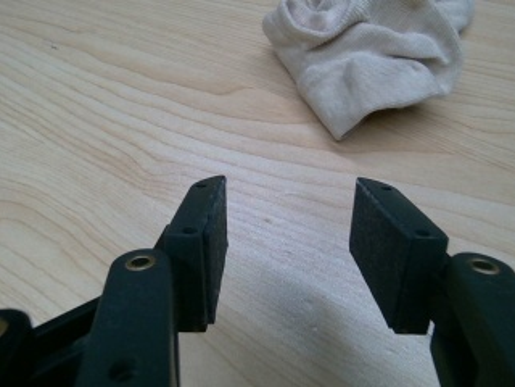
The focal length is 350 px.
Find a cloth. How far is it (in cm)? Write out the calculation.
Location: (369, 52)
Opposite edges: (288, 70), (459, 70)
Size in the image = 459 − 288 = 171 px
Actual size ≈ 8.2 cm
Depth = focal length × actual size ÷ size in the image = 350 × 8.2 ÷ 171 = 16.8 cm
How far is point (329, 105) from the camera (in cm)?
16.3
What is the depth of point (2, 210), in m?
0.16
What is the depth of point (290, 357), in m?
0.12
